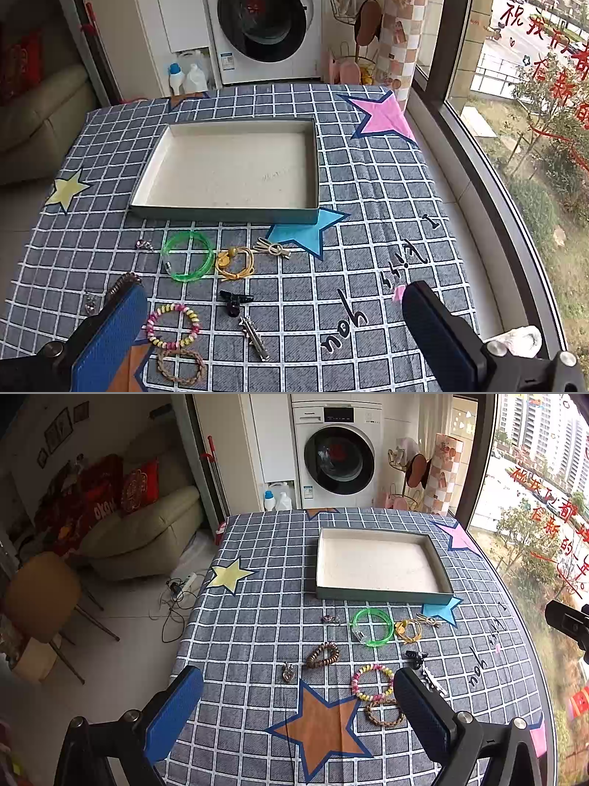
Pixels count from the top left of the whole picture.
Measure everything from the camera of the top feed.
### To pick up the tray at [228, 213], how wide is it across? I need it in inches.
Approximately 12in

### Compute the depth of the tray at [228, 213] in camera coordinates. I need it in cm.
Approximately 43cm

